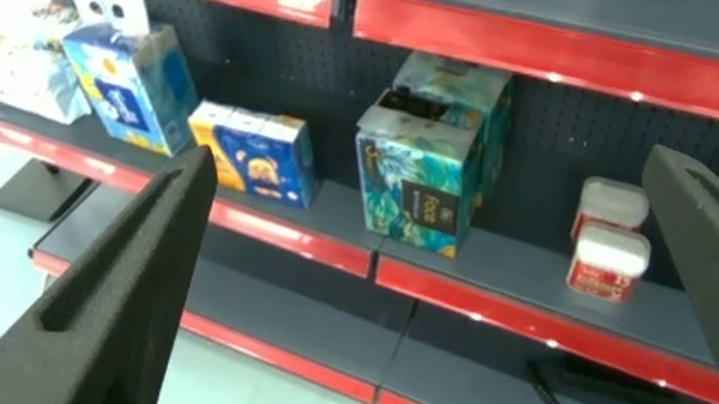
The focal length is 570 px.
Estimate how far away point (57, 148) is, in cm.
87.2
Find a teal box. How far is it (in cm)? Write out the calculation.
Pixel: (130, 69)
Edges: (114, 27), (164, 153)
Size in the image = sqrt((164 - 114)**2 + (153 - 27)**2) = 136 px
Actual size ~ 18.2 cm
Depth = focal length * actual size / size in the image = 570 * 18.2 / 136 = 76.3 cm
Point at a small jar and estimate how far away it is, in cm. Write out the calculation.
Pixel: (610, 262)
Edges: (575, 253), (643, 272)
Size in the image = sqrt((643 - 575)**2 + (272 - 253)**2) = 71 px
Actual size ~ 7.8 cm
Depth = focal length * actual size / size in the image = 570 * 7.8 / 71 = 62.6 cm
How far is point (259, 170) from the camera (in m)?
0.75
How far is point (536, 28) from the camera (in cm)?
42.4
